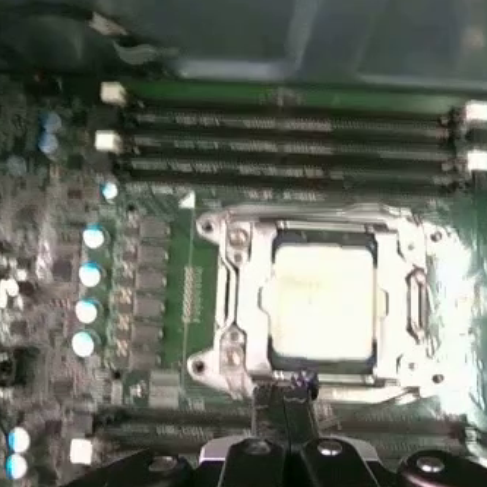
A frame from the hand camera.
Q: To get the cpu over to the square metal-framed socket, would it have to go right or left in the image?
A: left
Q: Is the cpu wider than 0.07 meters across?
A: No.
